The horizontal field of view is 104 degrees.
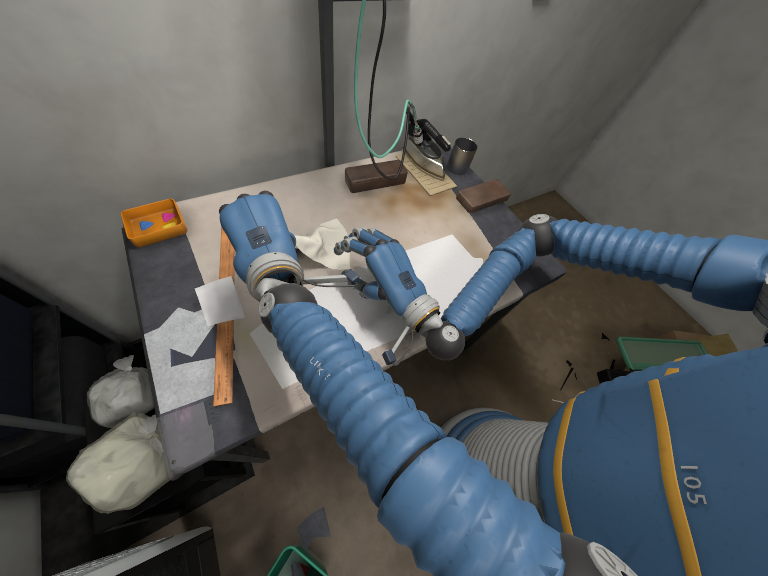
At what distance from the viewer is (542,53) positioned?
4.096 feet

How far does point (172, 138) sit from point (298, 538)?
1.440 m

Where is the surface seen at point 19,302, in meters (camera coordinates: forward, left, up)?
(0.977, 1.194, -0.047)

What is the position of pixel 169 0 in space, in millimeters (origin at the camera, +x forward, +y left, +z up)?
(632, 455, 610)

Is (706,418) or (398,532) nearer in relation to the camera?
(398,532)

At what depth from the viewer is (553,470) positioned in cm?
66.7

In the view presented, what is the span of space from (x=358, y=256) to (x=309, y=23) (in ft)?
2.033

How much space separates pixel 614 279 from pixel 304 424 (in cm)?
218.3

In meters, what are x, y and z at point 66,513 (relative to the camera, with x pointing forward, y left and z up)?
(1.092, 1.163, -0.826)

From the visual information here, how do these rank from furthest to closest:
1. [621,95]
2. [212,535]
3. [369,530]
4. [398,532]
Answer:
1. [621,95]
2. [369,530]
3. [212,535]
4. [398,532]

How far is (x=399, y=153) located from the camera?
115.6 centimetres

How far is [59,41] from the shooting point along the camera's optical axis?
1.983ft

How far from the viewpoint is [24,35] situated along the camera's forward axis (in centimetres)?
57.8

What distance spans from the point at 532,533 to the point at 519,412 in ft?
4.922

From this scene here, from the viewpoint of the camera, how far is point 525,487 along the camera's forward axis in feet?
2.563

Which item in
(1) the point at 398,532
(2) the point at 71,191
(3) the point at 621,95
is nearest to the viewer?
(1) the point at 398,532

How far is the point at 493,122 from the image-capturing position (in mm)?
1444

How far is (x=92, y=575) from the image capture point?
23.36 inches

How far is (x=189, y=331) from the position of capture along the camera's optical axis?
698 millimetres

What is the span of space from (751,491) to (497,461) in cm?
60.9

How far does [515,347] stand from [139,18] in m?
1.880

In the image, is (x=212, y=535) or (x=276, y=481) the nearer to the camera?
(x=212, y=535)

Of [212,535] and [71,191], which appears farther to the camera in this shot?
[212,535]
